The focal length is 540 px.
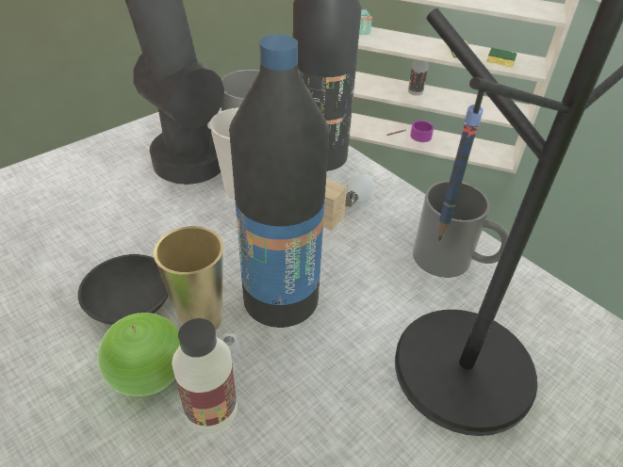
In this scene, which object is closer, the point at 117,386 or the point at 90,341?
the point at 117,386

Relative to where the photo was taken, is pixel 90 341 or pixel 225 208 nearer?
pixel 90 341

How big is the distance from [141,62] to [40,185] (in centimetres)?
22.9

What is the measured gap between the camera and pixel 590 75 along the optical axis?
1.082 feet

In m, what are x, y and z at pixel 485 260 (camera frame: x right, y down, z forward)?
(0.215, 0.033, 0.658)

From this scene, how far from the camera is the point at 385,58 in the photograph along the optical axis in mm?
2796

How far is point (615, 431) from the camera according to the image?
20.76 inches

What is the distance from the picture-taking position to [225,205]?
0.756m

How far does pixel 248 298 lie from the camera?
60.1 cm

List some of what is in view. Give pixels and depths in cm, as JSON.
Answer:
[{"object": "bottle", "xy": [204, 377], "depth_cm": 45.6}, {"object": "bowl", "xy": [122, 288], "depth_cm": 63.8}, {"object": "bulb", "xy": [359, 189], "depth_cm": 74.5}, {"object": "cup", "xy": [197, 285], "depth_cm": 52.9}]

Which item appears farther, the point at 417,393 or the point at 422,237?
the point at 422,237

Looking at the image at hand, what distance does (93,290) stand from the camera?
0.625 m

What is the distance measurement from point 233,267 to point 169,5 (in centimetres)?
31.5

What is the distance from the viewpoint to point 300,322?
0.613 m

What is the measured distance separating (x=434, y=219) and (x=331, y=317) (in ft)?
0.541

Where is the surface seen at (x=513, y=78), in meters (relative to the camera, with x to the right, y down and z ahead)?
(1.019, -0.783, 2.697)

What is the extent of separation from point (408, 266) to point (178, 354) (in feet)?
1.080

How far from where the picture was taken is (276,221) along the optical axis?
0.498 metres
